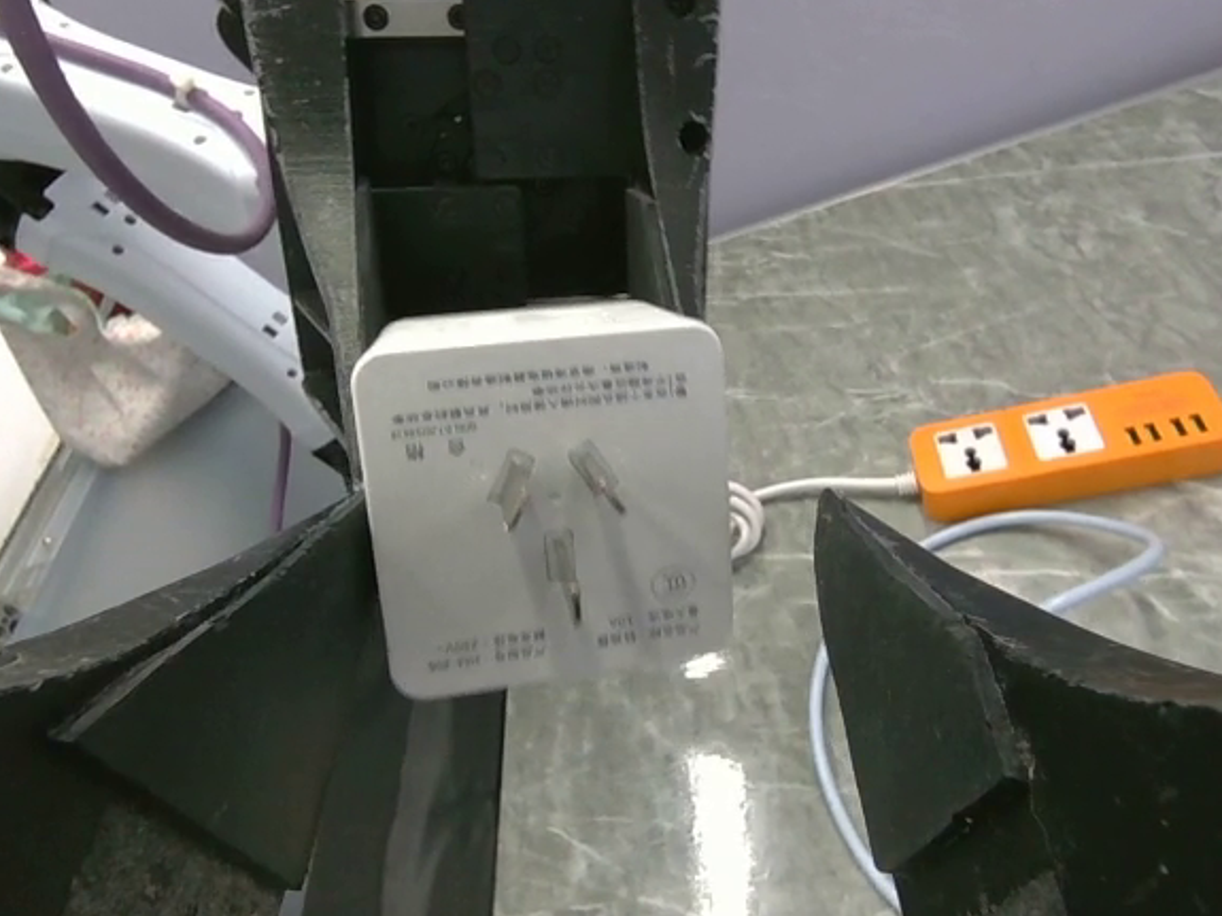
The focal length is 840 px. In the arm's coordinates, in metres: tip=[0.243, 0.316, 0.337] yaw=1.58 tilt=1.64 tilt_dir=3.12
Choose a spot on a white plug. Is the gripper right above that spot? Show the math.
White plug: at (547, 445)
Spot straight below the gripper: (595, 513)
Offset right in the image ≈ 0.000 m
Offset up in the image ≈ -0.001 m
Image right, in the arm's axes = (cos(yaw), sin(yaw)) = (cos(1.58), sin(1.58)) = (-0.009, 1.000)
Image up, in the arm's axes = (-sin(yaw), cos(yaw)) = (-1.000, -0.009)
Move = offset right * image right + offset up * image up = 0.000 * (-0.009, 1.000) + (-0.001) * (-1.000, -0.009) = (0.001, 0.000) m
New position = tip + move = (0.243, 0.316) + (0.001, 0.000) = (0.244, 0.316) m
Distance to move = sqrt(0.001^2 + 0.000^2) = 0.001 m
Lined up (within 0.02 m)? 0.001 < 0.02, so yes
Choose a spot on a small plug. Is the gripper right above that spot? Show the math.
Small plug: at (589, 462)
Spot straight below the gripper: (595, 513)
Offset right in the image ≈ 0.006 m
Offset up in the image ≈ -0.003 m
Image right, in the arm's axes = (cos(yaw), sin(yaw)) = (cos(1.58), sin(1.58)) = (-0.009, 1.000)
Image up, in the arm's axes = (-sin(yaw), cos(yaw)) = (-1.000, -0.009)
Move = offset right * image right + offset up * image up = 0.006 * (-0.009, 1.000) + (-0.003) * (-1.000, -0.009) = (0.003, 0.006) m
New position = tip + move = (0.243, 0.316) + (0.003, 0.006) = (0.246, 0.322) m
Distance to move = sqrt(0.003^2 + 0.006^2) = 0.007 m
Lined up (within 0.02 m)? 0.007 < 0.02, so yes
